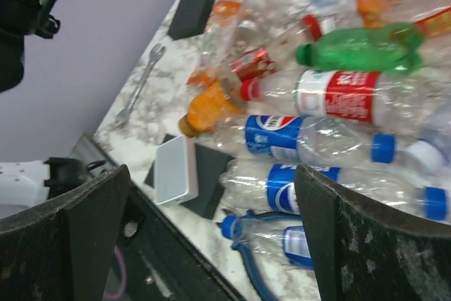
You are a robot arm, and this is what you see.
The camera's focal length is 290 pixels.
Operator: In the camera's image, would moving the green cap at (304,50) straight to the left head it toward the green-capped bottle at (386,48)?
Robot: no
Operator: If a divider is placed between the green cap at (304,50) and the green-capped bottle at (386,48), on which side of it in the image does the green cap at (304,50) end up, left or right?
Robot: left
